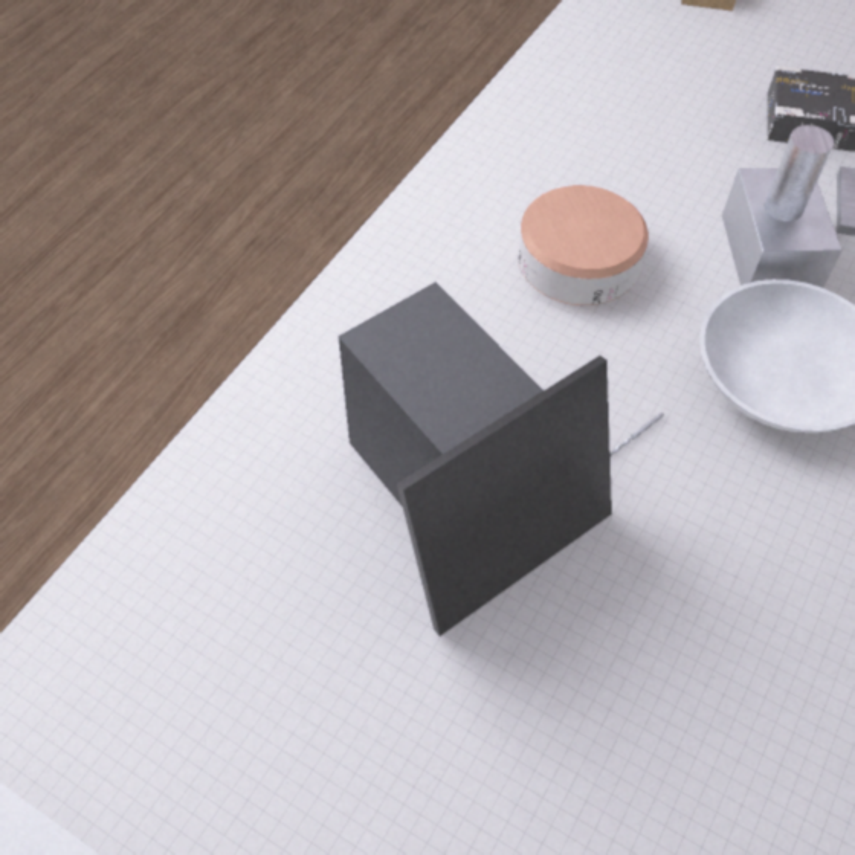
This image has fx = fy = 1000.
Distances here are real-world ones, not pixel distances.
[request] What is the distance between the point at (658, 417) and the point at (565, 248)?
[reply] Approximately 5.0 inches.
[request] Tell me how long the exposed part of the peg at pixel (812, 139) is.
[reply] Approximately 2.2 inches.
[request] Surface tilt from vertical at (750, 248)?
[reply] Approximately 0°.
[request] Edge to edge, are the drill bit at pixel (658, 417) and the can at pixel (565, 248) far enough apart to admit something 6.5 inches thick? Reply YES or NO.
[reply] NO.
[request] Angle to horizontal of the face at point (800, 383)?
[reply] Approximately 0°.
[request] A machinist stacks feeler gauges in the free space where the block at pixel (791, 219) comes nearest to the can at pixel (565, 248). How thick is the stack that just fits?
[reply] Approximately 2.6 inches.
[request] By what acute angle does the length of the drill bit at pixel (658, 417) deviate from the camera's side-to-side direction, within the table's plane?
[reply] Approximately 40°.
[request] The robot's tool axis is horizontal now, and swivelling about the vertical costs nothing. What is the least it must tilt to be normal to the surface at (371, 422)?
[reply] Approximately 0°.
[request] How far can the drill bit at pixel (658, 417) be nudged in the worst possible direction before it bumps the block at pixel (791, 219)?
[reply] Approximately 4.6 inches.
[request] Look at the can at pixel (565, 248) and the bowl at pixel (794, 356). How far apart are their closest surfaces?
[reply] Approximately 2.2 inches.
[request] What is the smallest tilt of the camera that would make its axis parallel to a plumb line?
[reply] Approximately 33°.
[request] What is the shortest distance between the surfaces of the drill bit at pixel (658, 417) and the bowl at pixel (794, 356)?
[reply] Approximately 1.4 inches.
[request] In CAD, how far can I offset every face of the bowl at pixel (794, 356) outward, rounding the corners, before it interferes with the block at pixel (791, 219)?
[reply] Approximately 0.3 inches.
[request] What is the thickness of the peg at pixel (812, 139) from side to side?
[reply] Approximately 1.0 inches.
